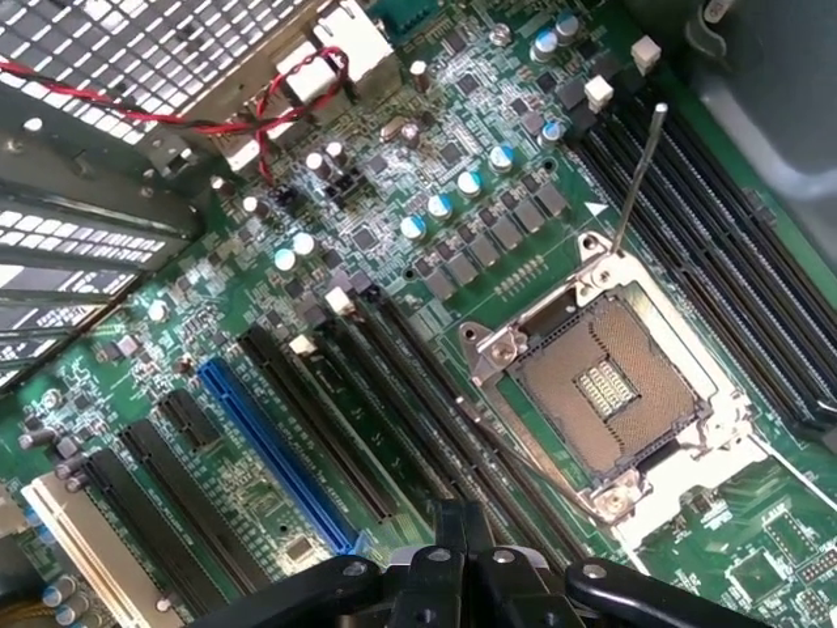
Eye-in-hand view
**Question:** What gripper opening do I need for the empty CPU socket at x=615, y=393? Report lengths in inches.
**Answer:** 1.9 in

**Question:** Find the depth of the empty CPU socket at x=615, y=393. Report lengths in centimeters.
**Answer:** Somewhere near 19.6 cm.

